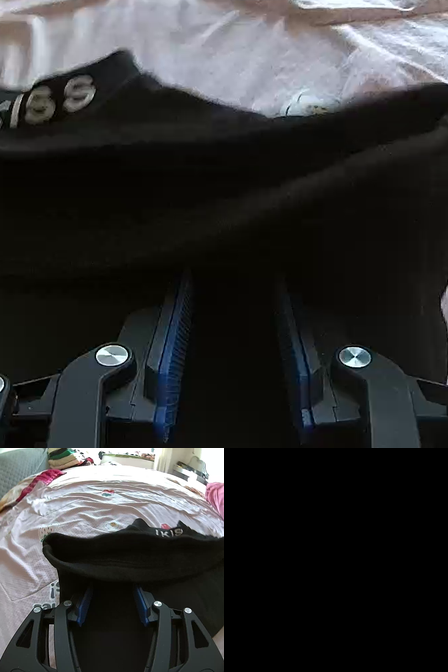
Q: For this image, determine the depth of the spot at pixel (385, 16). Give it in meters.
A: approximately 0.240 m
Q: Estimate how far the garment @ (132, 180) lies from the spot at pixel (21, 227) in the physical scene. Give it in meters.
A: approximately 0.055 m
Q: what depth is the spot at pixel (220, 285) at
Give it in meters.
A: approximately 0.125 m
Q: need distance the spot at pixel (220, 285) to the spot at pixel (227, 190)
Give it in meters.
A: approximately 0.032 m
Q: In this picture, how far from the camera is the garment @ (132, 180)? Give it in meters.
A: approximately 0.146 m
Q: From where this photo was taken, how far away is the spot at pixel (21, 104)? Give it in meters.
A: approximately 0.210 m
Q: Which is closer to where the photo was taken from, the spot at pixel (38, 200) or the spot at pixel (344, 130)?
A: the spot at pixel (344, 130)
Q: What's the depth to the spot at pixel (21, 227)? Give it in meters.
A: approximately 0.156 m
